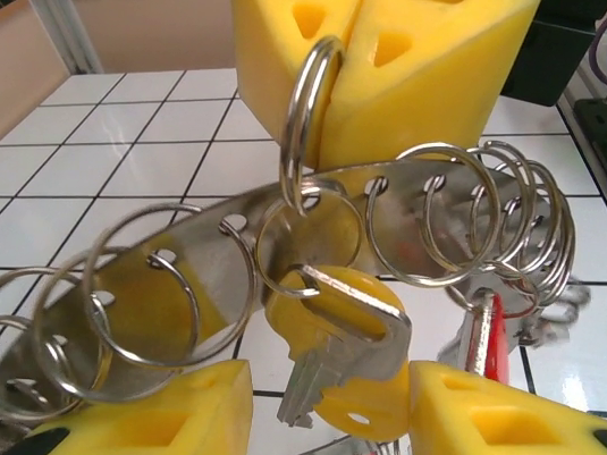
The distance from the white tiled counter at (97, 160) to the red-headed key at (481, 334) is 53.0 centimetres.
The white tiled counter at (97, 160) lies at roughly 53.6 centimetres from the camera.
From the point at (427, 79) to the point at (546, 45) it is 7.6 centimetres.
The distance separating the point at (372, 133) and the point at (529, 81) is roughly 8.5 centimetres.
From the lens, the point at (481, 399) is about 7.2 centimetres away.
